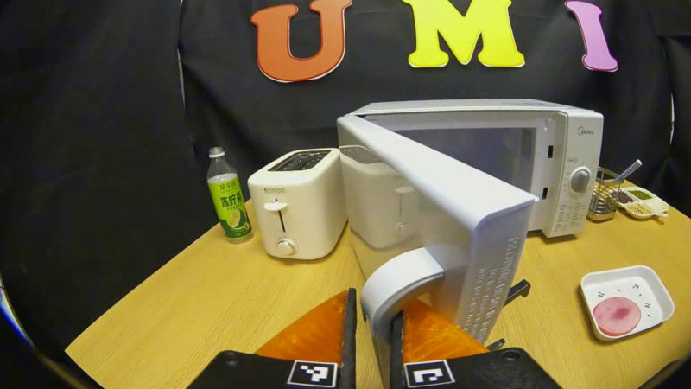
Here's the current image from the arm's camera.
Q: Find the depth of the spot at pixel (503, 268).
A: 4.0 in.
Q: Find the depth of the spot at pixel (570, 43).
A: 18.8 in.
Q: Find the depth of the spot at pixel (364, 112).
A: 14.0 in.
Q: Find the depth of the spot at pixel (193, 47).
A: 24.8 in.
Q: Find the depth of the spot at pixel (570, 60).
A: 19.7 in.
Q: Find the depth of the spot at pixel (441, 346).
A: 3.3 in.
